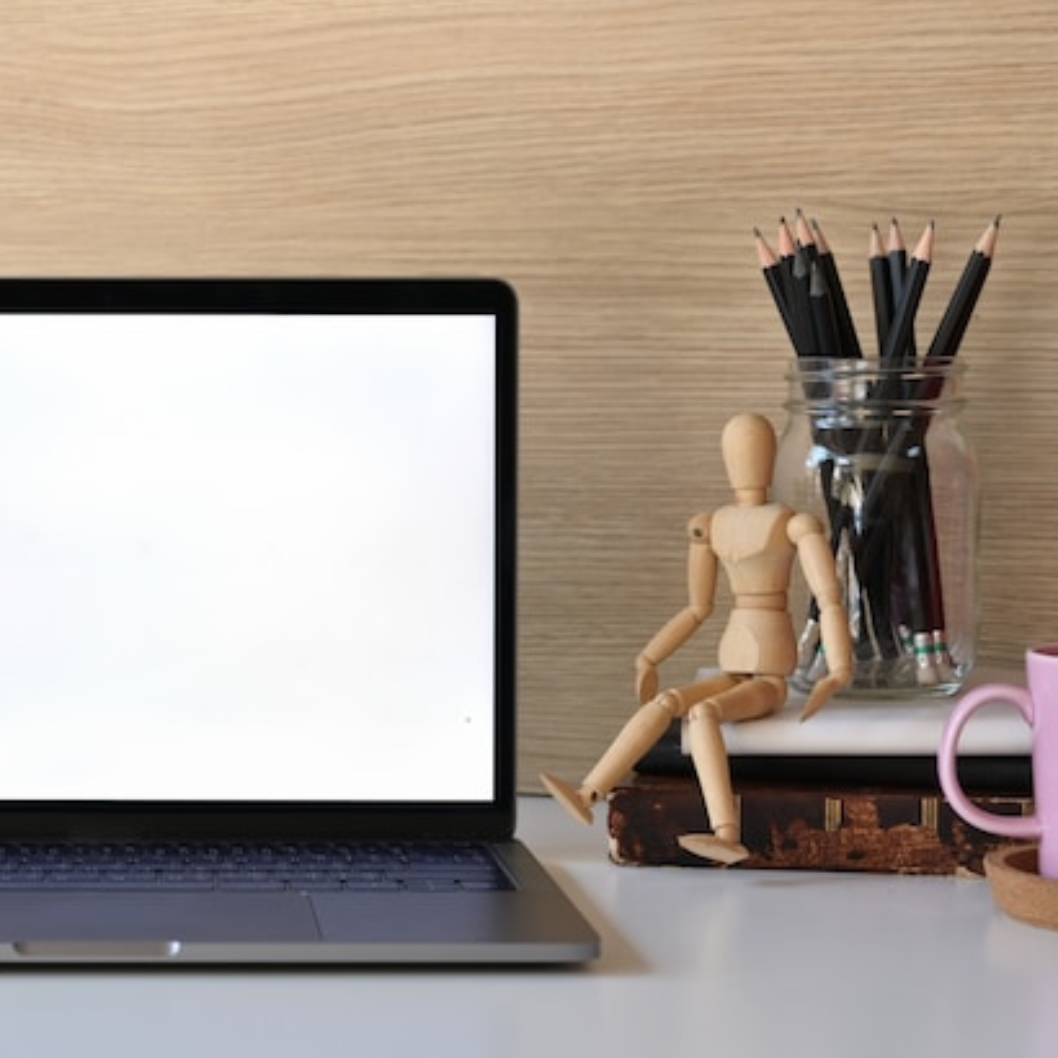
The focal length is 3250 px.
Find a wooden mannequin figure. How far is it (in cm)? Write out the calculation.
Location: (744, 636)
Endpoints: (682, 842), (775, 434)
Size in the image = sqrt((775 - 682)^2 + (842 - 434)^2) = 418 px
Real size: about 15.7 cm
Distance from the camera = focal length * real size / size in the image = 3250 * 15.7 / 418 = 122.1 cm
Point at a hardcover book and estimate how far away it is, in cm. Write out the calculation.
Location: (808, 827)
Endpoints: (607, 816), (1010, 842)
Size in the image = sqrt((1010 - 607)^2 + (842 - 816)^2) = 404 px
Real size: about 14.7 cm
Distance from the camera = focal length * real size / size in the image = 3250 * 14.7 / 404 = 118.3 cm
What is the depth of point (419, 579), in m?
1.208
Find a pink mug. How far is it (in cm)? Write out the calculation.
Location: (1038, 754)
Endpoints: (1030, 648), (1043, 876)
Size in the image = sqrt((1043 - 1030)^2 + (876 - 648)^2) = 228 px
Real size: about 7.9 cm
Distance from the camera = focal length * real size / size in the image = 3250 * 7.9 / 228 = 112.6 cm
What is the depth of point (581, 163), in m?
1.355
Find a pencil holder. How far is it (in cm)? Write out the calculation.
Location: (888, 517)
Endpoints: (860, 359), (914, 695)
Size in the image = sqrt((914 - 860)^2 + (695 - 359)^2) = 340 px
Real size: about 13.0 cm
Distance from the camera = focal length * real size / size in the image = 3250 * 13.0 / 340 = 124.3 cm
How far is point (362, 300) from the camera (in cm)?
120.6
